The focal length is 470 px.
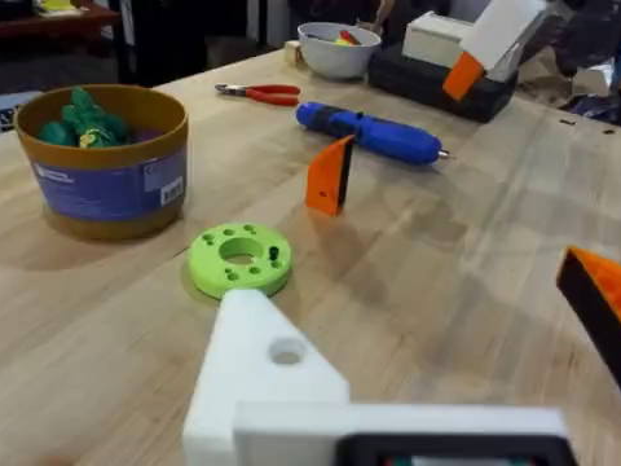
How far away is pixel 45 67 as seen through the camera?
3297 mm

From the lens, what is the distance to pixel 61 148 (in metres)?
0.373

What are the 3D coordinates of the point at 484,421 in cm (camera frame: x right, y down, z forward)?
(3.8, 4.1, 10.0)

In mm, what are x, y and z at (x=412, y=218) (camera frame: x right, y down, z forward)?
(113, -17, 516)

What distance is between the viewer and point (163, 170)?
415mm

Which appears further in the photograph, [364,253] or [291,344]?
[364,253]

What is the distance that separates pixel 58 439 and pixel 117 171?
0.651ft

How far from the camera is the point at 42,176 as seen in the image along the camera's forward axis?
15.83 inches

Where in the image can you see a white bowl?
[338, 49]

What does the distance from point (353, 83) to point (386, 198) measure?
1.312ft

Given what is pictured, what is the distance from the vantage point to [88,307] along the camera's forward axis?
376mm

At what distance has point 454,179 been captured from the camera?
0.599m

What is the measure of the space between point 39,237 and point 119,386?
0.628 ft

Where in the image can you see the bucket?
(105, 157)

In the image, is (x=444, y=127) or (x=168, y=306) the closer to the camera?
(x=168, y=306)

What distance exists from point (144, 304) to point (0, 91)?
3187 mm

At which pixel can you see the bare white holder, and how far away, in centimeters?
(259, 376), 12.6 centimeters

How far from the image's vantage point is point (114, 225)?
0.426 meters

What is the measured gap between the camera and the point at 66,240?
43.9 centimetres

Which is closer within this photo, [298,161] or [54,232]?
[54,232]
